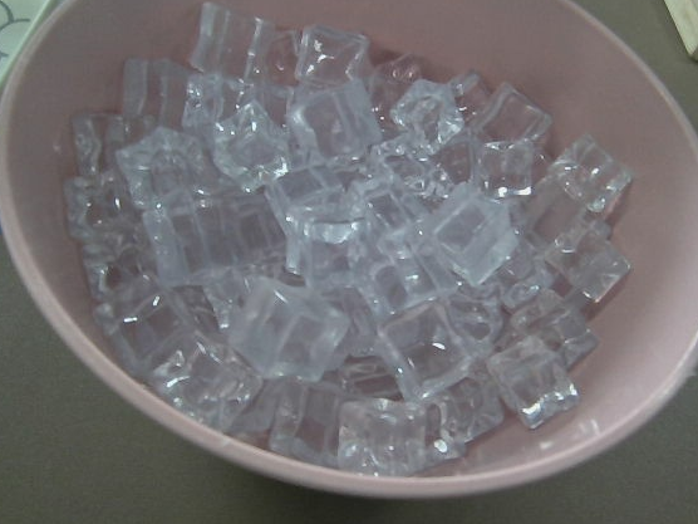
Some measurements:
Measured from the camera, the spot at 440,328 is 181 mm away.
Of the spot at 1,244 and the spot at 500,221, the lower depth value goes to the spot at 500,221.
From the viewpoint of this photo, the spot at 465,19 is 234 mm away.
